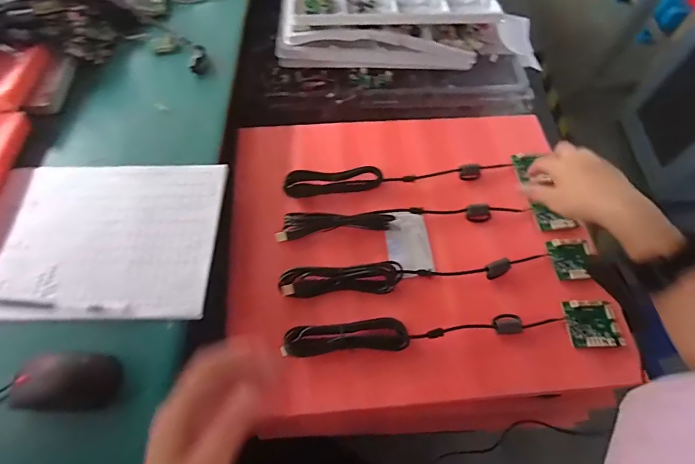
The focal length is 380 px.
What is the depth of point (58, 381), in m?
0.370
